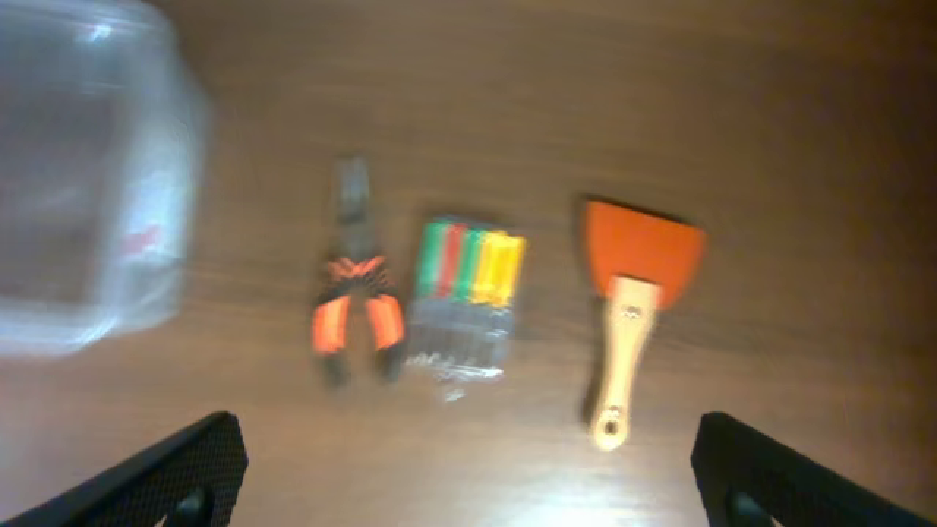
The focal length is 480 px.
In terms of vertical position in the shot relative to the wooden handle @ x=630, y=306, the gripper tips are further down.
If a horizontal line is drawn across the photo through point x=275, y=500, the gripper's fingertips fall above it.
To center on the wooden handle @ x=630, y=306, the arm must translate right.
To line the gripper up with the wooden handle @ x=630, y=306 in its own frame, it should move 0.13 m to the right and 0.11 m down.
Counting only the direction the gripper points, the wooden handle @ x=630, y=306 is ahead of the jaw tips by 0.24 m.
